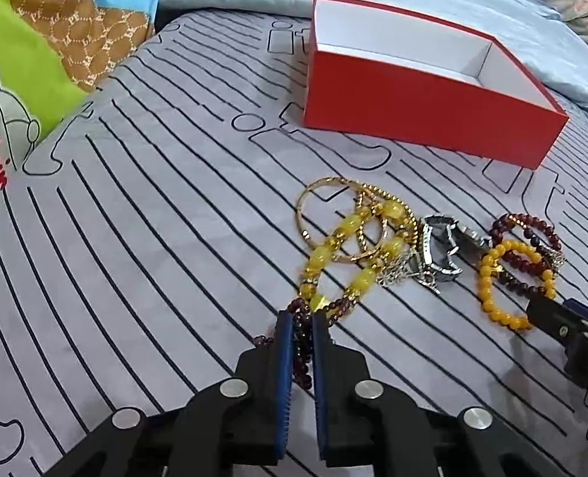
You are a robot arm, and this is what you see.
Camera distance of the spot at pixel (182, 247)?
~18.9 centimeters
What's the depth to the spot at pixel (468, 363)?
~16.5 centimeters
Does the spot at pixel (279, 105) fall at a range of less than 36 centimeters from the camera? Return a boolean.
true
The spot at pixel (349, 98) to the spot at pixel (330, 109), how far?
~1.7 centimeters
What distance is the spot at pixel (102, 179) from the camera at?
~20.6 centimeters
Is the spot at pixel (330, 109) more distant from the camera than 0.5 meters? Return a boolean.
false
